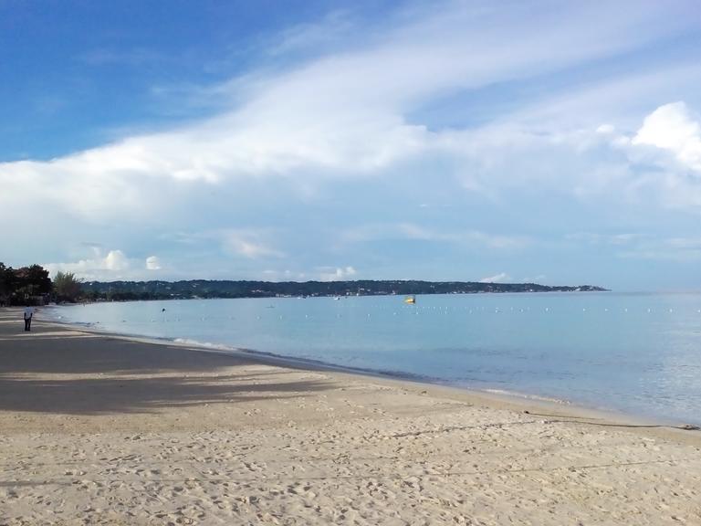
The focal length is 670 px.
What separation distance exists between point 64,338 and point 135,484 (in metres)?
26.9

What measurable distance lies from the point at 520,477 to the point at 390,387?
902 cm

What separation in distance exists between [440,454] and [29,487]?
16.2ft

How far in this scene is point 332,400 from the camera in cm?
1368

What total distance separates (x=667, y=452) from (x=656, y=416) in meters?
5.77

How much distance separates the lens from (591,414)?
14.6 m

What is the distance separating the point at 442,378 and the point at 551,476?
1424cm

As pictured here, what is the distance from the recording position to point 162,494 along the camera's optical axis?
606 cm

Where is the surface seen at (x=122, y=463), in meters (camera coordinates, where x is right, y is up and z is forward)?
(-2.44, -2.15, 7.08)

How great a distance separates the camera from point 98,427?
9.26 metres

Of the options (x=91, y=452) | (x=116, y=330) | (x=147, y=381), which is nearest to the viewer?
(x=91, y=452)

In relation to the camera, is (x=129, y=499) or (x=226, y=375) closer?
(x=129, y=499)

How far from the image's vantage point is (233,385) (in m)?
15.6

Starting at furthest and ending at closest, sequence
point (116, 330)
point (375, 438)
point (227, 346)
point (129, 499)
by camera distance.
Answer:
point (116, 330) → point (227, 346) → point (375, 438) → point (129, 499)

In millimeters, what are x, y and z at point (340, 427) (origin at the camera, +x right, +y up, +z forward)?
(-155, -2540, 10395)

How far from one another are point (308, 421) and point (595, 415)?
6.69 m

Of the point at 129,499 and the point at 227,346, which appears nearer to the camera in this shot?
the point at 129,499

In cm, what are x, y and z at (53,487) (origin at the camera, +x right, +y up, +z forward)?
(-270, -204, 597)

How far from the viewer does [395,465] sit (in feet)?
26.0

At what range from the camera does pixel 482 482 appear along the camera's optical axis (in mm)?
7356

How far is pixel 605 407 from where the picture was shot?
16.3m

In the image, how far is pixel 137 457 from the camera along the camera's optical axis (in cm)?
741

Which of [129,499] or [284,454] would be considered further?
[284,454]
